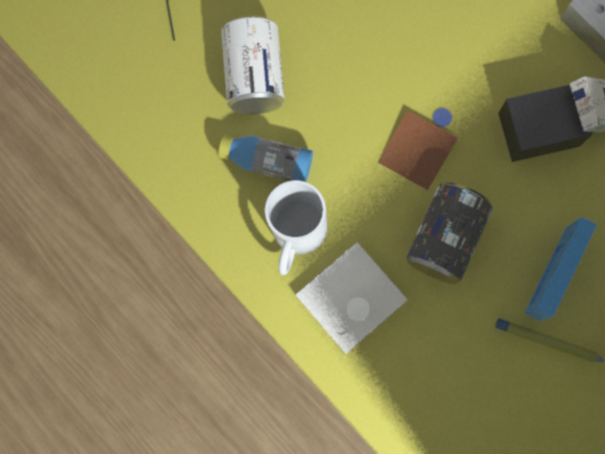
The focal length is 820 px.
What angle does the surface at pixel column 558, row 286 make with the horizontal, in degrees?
0 degrees.
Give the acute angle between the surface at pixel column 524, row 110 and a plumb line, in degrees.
90 degrees.
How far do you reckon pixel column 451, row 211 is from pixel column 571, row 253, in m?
0.153m.
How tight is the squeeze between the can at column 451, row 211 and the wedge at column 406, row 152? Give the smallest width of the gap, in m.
0.022m.
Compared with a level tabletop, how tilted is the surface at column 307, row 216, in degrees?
0 degrees.
